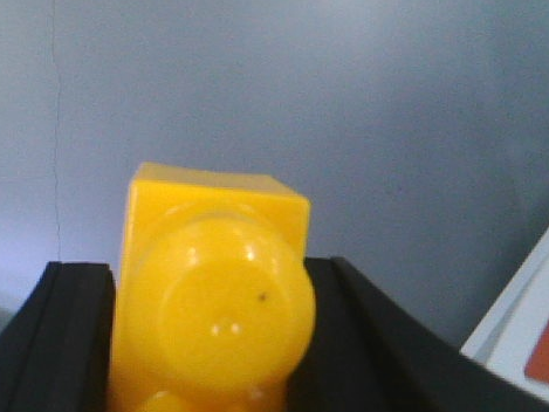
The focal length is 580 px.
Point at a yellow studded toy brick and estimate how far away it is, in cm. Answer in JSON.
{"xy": [212, 320], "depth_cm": 9.4}
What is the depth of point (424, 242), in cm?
115.4
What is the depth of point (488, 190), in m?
1.194
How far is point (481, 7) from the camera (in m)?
1.276
